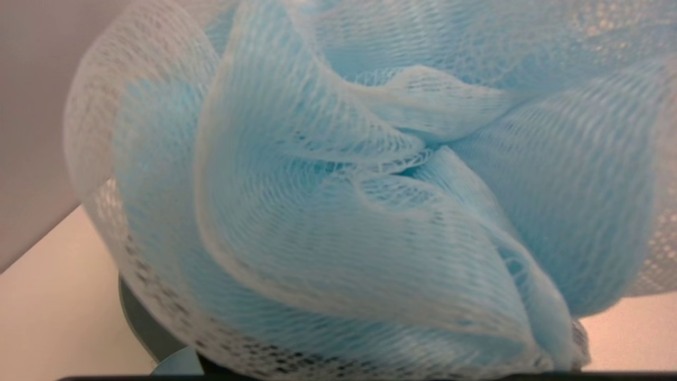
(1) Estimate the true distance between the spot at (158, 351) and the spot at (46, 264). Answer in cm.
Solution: 8.3 cm.
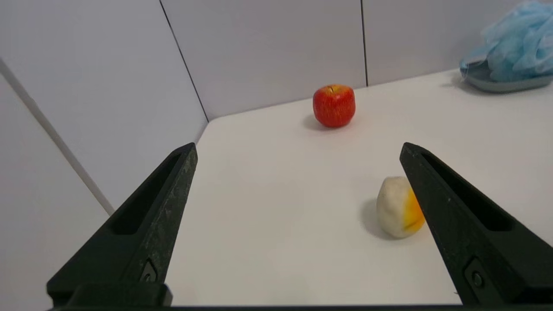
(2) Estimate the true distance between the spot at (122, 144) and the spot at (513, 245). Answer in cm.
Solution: 43.0 cm.
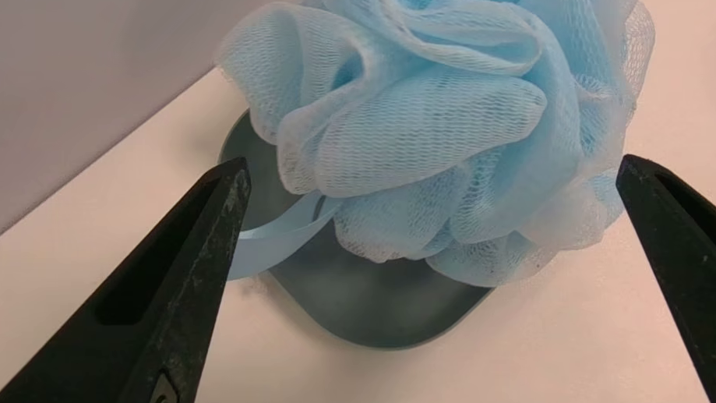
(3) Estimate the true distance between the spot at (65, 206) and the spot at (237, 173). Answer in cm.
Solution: 18.8 cm.
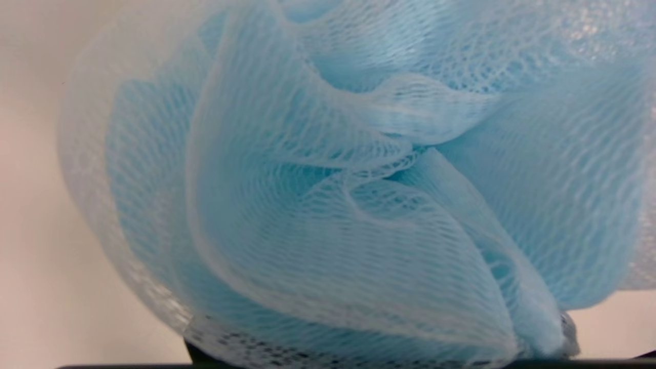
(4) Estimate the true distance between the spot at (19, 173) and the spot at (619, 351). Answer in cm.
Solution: 37.5 cm.
